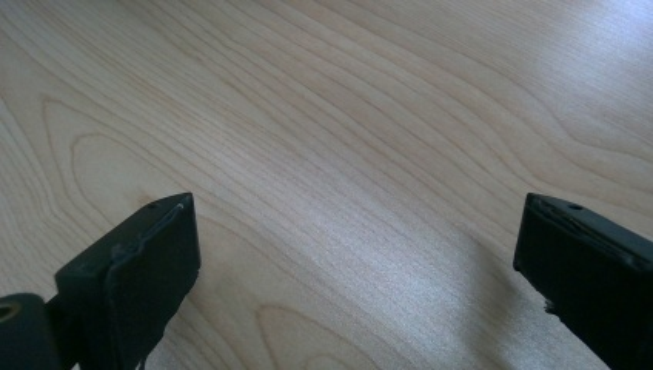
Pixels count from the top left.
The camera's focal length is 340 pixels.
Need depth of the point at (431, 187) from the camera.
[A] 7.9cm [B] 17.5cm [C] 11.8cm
[C] 11.8cm
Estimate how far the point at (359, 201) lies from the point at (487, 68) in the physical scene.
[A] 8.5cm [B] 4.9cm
[A] 8.5cm
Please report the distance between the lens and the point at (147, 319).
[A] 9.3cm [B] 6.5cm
[B] 6.5cm
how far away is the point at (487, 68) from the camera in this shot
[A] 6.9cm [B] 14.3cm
[B] 14.3cm
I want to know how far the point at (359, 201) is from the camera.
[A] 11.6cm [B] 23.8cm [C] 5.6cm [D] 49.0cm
[A] 11.6cm
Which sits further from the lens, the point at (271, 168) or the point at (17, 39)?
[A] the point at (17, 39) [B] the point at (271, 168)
[A] the point at (17, 39)
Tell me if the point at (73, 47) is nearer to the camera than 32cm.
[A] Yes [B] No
[A] Yes
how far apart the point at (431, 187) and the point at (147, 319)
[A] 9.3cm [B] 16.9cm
[A] 9.3cm
